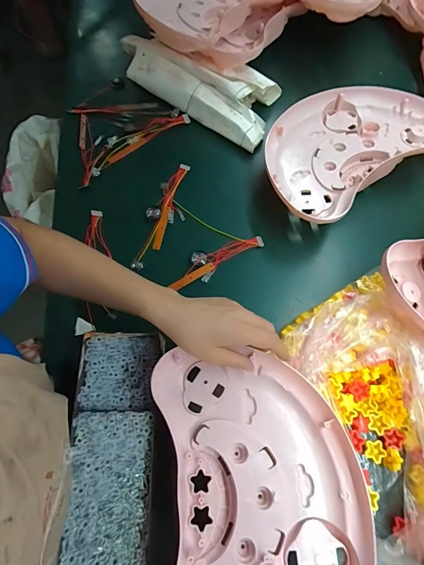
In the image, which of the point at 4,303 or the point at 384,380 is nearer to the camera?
the point at 4,303

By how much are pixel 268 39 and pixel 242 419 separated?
0.722m

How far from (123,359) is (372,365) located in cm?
33.5

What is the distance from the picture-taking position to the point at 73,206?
21.86 inches

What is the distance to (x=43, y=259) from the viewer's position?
383mm

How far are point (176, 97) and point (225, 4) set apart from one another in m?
0.209

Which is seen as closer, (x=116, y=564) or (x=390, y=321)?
(x=116, y=564)

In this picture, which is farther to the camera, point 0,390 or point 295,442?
point 295,442

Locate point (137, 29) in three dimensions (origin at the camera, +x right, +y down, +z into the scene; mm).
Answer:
(-167, -566, 741)

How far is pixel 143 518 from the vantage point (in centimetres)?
37.5

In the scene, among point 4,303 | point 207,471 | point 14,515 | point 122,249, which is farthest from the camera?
point 122,249

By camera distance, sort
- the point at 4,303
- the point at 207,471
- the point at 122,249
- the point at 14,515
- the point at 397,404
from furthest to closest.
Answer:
the point at 122,249
the point at 397,404
the point at 207,471
the point at 4,303
the point at 14,515

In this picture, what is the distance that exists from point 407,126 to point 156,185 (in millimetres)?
474

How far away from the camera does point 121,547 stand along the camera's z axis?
366 mm

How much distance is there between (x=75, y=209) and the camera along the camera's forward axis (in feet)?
1.813

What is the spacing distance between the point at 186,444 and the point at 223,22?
71.8 centimetres

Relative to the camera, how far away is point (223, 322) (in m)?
0.373

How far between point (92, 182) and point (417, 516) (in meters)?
0.667

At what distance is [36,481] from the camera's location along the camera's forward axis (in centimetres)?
26.7

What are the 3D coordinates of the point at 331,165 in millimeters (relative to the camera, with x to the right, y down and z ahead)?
(203, -197, 560)

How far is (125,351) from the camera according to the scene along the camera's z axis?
0.462 meters

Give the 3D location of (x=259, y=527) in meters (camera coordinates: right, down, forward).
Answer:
(0.050, 0.260, 0.351)

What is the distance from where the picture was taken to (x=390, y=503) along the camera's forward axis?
0.413 meters
